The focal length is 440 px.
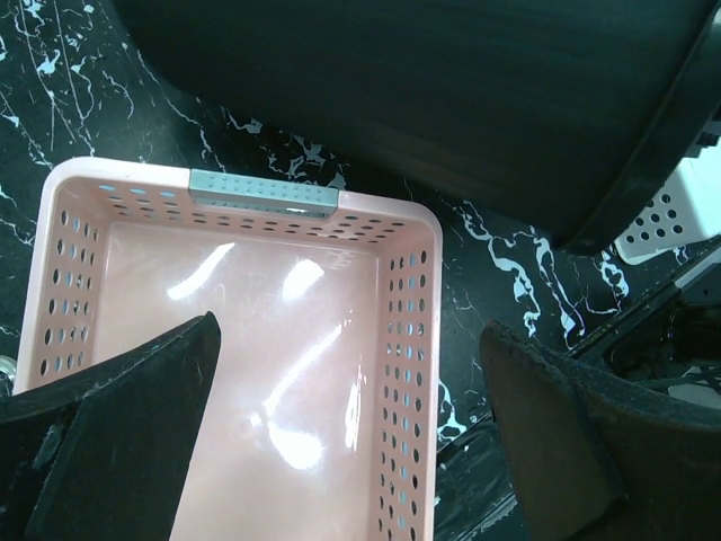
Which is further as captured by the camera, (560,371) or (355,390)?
(355,390)

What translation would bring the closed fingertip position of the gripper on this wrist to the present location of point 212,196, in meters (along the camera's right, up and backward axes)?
(-0.073, 0.060, -0.086)

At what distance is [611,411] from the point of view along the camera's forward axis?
2.90 inches

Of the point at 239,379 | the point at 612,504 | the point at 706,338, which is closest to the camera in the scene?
the point at 612,504

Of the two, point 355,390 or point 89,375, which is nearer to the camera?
point 89,375

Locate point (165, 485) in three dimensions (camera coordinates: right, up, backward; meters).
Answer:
(-0.046, -0.052, -0.108)

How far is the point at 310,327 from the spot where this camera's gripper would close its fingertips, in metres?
0.177

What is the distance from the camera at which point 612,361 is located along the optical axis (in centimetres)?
43.2

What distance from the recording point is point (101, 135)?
1.068 ft

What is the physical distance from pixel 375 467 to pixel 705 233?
13.42 inches

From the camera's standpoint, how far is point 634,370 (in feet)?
1.431

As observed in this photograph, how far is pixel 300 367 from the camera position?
31.8 centimetres

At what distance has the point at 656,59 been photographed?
0.144 m

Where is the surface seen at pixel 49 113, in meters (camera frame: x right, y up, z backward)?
(-0.221, 0.117, -0.317)

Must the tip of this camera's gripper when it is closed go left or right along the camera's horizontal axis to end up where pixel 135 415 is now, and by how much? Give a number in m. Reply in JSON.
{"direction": "left", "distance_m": 0.045}

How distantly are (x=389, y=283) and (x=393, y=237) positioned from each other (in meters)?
0.041

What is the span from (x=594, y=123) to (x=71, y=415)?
17.8 cm

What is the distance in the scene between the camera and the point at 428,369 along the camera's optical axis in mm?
257

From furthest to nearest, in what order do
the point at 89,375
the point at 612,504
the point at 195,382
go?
1. the point at 195,382
2. the point at 89,375
3. the point at 612,504

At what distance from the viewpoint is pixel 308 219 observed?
0.880 feet

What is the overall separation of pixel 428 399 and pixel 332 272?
12.1cm

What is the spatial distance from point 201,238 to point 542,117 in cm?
22.7

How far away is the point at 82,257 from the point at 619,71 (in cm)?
27.3

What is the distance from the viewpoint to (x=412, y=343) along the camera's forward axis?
277mm

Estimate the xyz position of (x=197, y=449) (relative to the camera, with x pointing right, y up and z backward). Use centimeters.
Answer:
(-10.4, -11.8, -29.5)

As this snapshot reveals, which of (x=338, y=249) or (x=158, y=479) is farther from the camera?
(x=338, y=249)

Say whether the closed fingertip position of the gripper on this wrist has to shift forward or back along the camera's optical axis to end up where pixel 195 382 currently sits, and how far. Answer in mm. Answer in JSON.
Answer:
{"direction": "back", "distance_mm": 21}
